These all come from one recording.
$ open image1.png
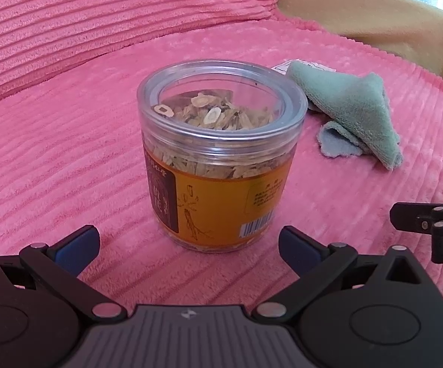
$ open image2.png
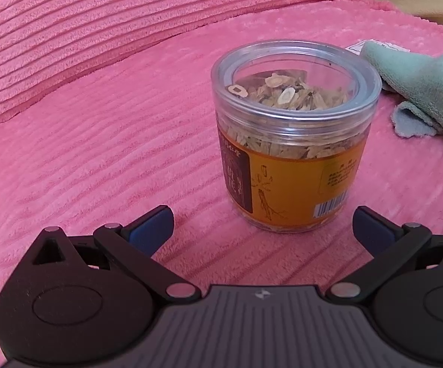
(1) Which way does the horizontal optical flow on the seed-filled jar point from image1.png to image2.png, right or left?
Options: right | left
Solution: right
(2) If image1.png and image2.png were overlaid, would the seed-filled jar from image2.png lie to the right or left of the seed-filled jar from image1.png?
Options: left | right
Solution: right
